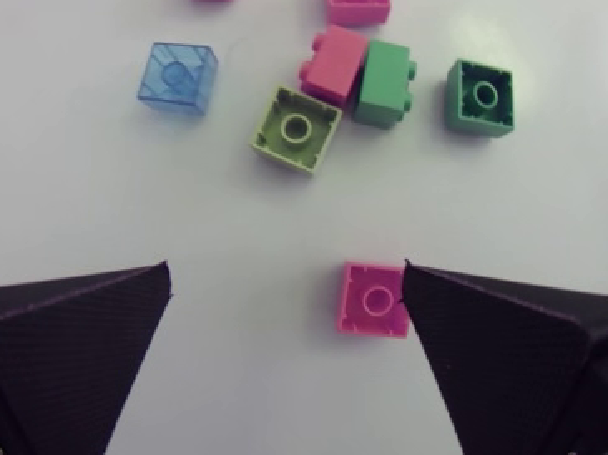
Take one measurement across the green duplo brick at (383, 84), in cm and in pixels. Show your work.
Actual size ≈ 2.1 cm
Opposite edges: (362, 80), (408, 90)
Apparent size = sqrt((408 - 362)^2 + (90 - 80)^2) = 47 px
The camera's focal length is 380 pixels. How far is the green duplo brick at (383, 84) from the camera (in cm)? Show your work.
Distance = focal length * actual size / apparent size = 380 * 2.1 / 47 = 17.0 cm
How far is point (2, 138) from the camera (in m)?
0.202
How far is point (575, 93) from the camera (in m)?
0.178
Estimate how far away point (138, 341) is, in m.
0.083
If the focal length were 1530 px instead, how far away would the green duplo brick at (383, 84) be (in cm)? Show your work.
Distance = focal length * actual size / apparent size = 1530 * 2.1 / 47 = 68.4 cm
